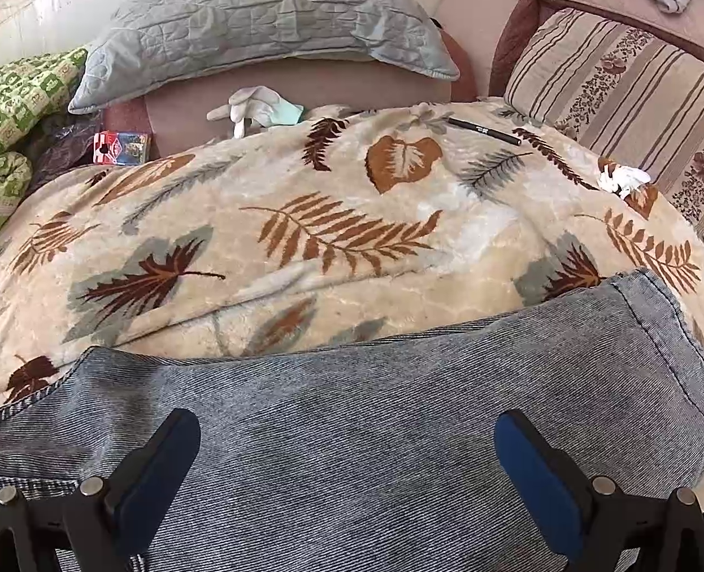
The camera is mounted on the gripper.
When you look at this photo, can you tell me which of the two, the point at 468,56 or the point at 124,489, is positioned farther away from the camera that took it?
the point at 468,56

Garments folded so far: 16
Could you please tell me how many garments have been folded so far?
16 garments

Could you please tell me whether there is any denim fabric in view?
Yes, there is.

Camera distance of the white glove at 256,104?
53.4 cm

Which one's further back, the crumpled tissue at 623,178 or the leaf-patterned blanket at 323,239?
the crumpled tissue

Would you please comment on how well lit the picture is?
The scene is brightly and fairly evenly lit, so the main items are easy to see.

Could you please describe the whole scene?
A cream blanket with brown and grey leaf designs is spread out, with grey denim fabric lying across it in front of the gripper. Pillows, a white glove, a small red and blue packet and a black pen are arranged towards the back. Pinkish-brown upholstery is visible behind them.

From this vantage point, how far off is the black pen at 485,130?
50.8 cm

